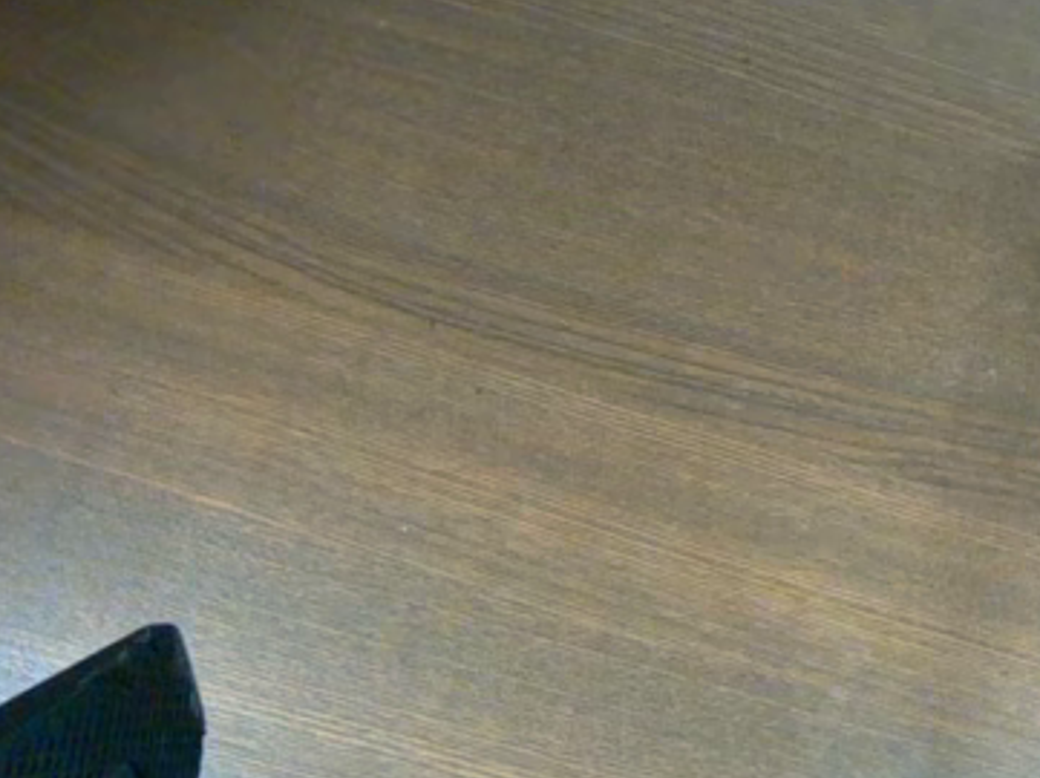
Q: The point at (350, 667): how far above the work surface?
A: Its height is 0.000 m.
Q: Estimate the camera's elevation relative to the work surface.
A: The camera is at 0.421 m.
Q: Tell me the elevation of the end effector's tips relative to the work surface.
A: The drop is 0.320 m.
